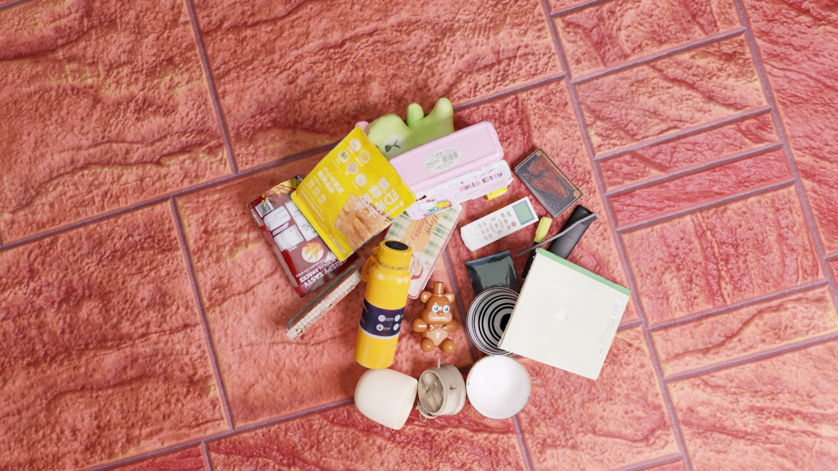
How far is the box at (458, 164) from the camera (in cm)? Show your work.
Edges: (405, 210), (510, 171)
True size parallel to the image plane ~ 19.6 cm
Apparent size = sqrt((510 - 405)**2 + (210 - 171)**2) = 112 px
Focal length ~ 600 px
Distance = focal length * true size / apparent size = 600 * 19.6 / 112 = 105.0 cm
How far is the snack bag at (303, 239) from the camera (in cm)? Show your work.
Edges: (268, 190), (330, 279)
True size parallel to the image plane ~ 20.9 cm
Apparent size = sqrt((330 - 268)**2 + (279 - 190)**2) = 108 px
Distance = focal length * true size / apparent size = 600 * 20.9 / 108 = 116.1 cm
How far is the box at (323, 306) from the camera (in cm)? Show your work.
Edges: (286, 336), (360, 268)
True size parallel to the image plane ~ 19.2 cm
Apparent size = sqrt((360 - 286)**2 + (336 - 268)**2) = 100 px
Distance = focal length * true size / apparent size = 600 * 19.2 / 100 = 115.2 cm
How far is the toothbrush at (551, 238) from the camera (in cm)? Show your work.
Edges: (515, 256), (596, 215)
True size parallel to the image plane ~ 16.9 cm
Apparent size = sqrt((596 - 515)**2 + (256 - 215)**2) = 91 px
Distance = focal length * true size / apparent size = 600 * 16.9 / 91 = 111.4 cm
